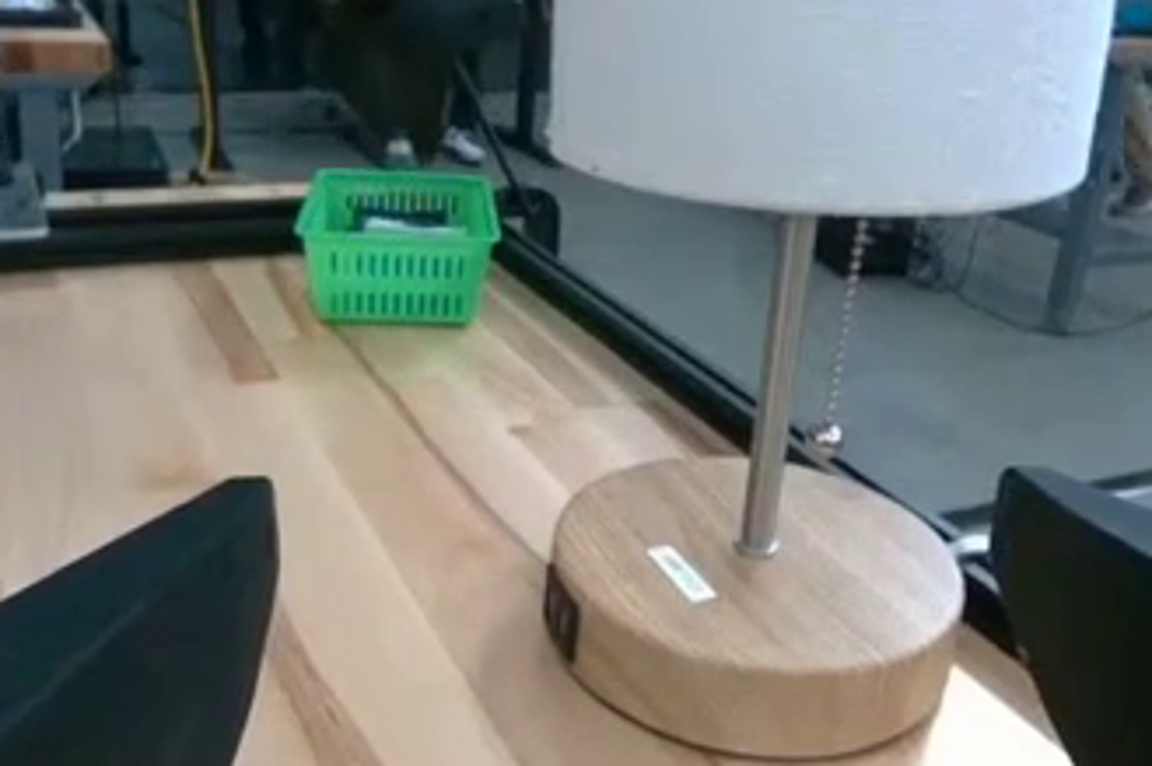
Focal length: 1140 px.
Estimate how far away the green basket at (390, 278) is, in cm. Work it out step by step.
True size ≈ 10.1 cm
Edge pixels: (305, 243), (487, 251)
Apparent size = √((487 − 305)² + (251 − 243)²) = 182 px
Distance from the camera = focal length × true size / apparent size = 1140 × 10.1 / 182 = 63.3 cm
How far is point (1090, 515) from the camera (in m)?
0.092
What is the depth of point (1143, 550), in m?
0.085
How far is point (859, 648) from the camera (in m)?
0.341
